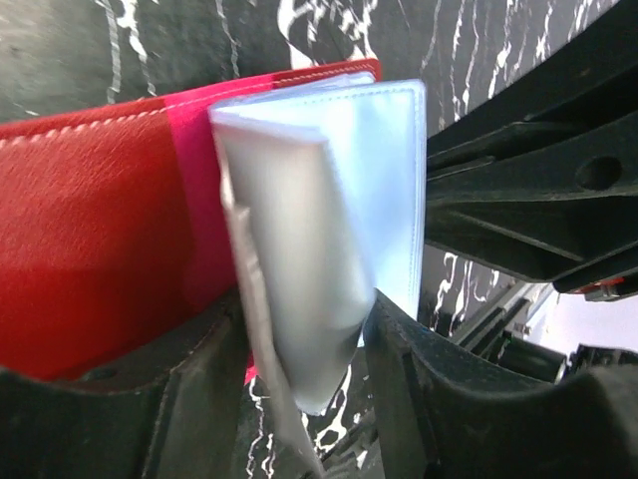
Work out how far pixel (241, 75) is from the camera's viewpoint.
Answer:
13.0 cm
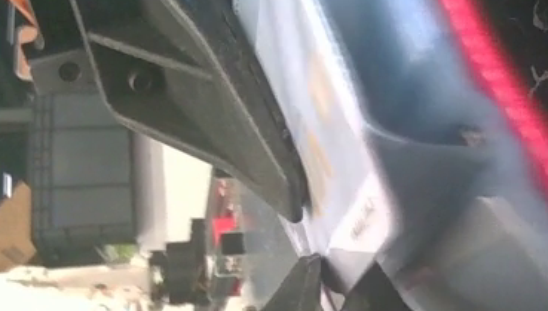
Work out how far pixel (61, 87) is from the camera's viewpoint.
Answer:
19.4 cm
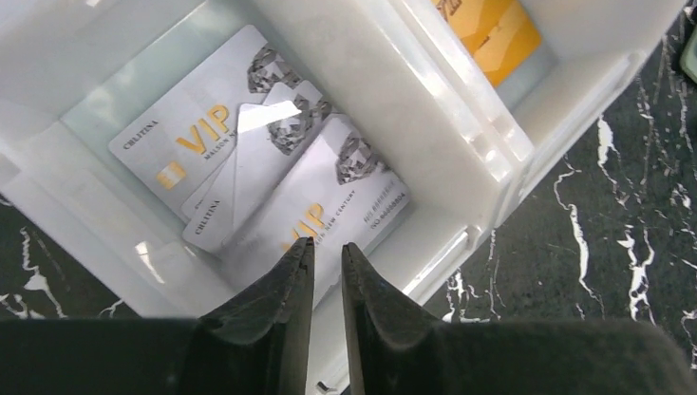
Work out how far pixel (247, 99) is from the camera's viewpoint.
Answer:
18.8 cm
